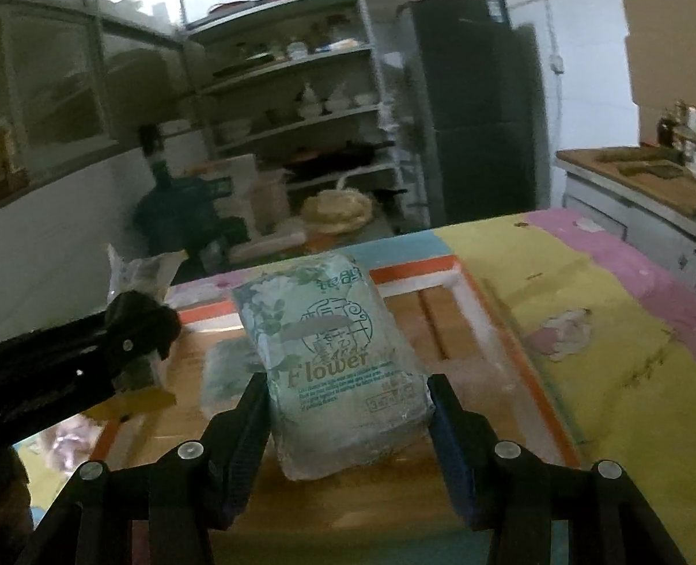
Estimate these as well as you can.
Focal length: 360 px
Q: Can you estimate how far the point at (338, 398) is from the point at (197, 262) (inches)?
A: 42 inches
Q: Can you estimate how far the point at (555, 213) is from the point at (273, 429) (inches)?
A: 19 inches
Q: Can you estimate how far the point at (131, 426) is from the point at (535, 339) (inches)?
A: 13 inches
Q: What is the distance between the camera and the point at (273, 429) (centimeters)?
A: 10 centimeters
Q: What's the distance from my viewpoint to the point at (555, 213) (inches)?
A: 17 inches
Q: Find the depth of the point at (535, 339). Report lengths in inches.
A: 10 inches
